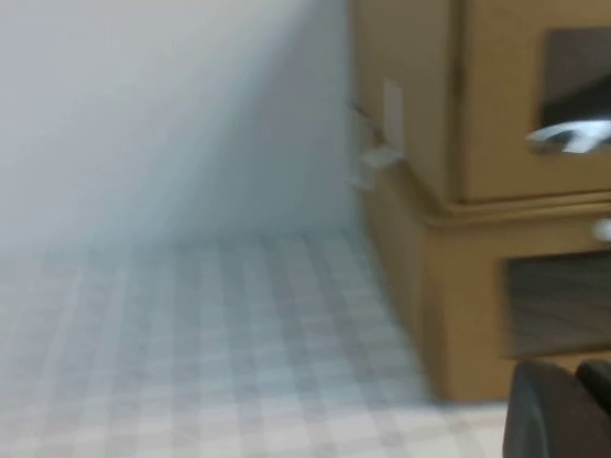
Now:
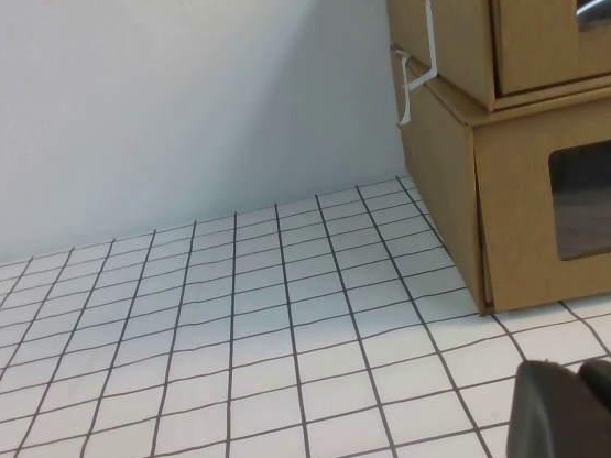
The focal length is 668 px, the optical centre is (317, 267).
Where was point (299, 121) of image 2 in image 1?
[261, 169]
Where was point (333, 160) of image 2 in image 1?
[289, 209]
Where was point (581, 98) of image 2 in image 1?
[532, 214]
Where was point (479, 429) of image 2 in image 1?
out of view
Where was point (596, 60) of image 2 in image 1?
[549, 181]
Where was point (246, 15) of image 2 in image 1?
[220, 62]
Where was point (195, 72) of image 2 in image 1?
[162, 108]
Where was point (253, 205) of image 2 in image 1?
[205, 243]
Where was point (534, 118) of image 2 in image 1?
[486, 226]
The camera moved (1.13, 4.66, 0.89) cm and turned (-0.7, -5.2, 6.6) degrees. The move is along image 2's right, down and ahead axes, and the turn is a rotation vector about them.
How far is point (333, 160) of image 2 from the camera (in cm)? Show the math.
Same point in image 1: (289, 209)
Lens distortion: small
Without the rotation = (289, 209) rotated by (0.7, 5.2, -6.6) degrees = (343, 201)
Shift in y = 201 - 160 = 41 px
Pixels from centre = 201 - 267 = -66 px
Depth = (focal length * move down - pixels from centre * move ahead) / shift = (668 * 4.66 - (-66) * 0.89) / 41 = (3112.88 - (-58.74)) / 41 = 3171.62 / 41 = 77.4 cm
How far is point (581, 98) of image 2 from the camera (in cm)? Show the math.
Same point in image 1: (532, 214)
Lens distortion: small
Without the rotation = (532, 214) rotated by (0.7, 5.2, -6.6) degrees = (593, 175)
Shift in y = 175 - 98 = 77 px
Pixels from centre = 175 - 267 = -92 px
Depth = (focal length * move down - pixels from centre * move ahead) / shift = (668 * 4.66 - (-92) * 0.89) / 77 = (3112.88 - (-81.88)) / 77 = 3194.76 / 77 = 41.5 cm
